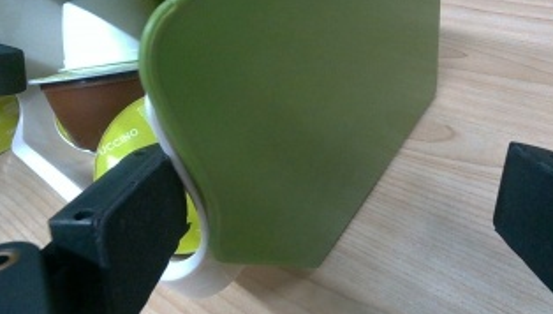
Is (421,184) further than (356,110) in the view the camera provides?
Yes

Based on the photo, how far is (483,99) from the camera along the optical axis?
0.20 m

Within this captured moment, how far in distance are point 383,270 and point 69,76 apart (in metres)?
0.15

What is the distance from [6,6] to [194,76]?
12.7 centimetres

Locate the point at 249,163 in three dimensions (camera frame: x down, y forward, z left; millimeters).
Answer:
(2, 106, 7)

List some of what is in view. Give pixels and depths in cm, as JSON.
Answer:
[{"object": "green box sleeve", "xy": [309, 73], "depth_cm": 11.2}]

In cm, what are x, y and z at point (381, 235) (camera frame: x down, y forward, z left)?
(3.5, 16.7, -4.6)

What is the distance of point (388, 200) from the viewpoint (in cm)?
17.7

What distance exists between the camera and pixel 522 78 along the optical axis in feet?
0.65

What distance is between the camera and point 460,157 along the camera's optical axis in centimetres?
17.9

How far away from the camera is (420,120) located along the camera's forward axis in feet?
0.66

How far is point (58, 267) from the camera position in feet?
0.21

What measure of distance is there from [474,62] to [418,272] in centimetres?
13.5

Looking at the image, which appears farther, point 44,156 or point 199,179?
point 44,156

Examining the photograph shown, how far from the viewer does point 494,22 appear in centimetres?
23.4

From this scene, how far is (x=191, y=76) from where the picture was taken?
0.08m

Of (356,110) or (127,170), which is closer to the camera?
(127,170)

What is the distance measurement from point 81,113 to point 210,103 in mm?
97
